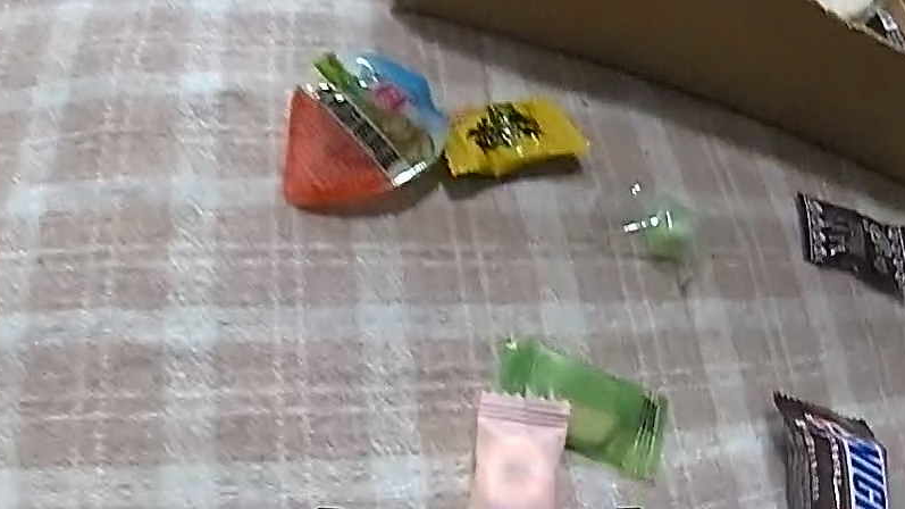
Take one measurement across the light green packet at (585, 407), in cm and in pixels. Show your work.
Real size ≈ 4.8 cm
Opposite edges: (497, 363), (661, 445)
Apparent size = √((661 - 497)² + (445 - 363)²) = 183 px
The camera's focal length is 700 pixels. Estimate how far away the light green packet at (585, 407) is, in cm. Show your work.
Distance from the camera = focal length × real size / apparent size = 700 × 4.8 / 183 = 18.4 cm
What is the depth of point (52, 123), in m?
0.17
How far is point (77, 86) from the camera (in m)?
0.17
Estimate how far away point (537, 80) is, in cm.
21.9
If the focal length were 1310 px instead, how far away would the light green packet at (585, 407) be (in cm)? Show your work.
Distance from the camera = focal length × real size / apparent size = 1310 × 4.8 / 183 = 34.4 cm
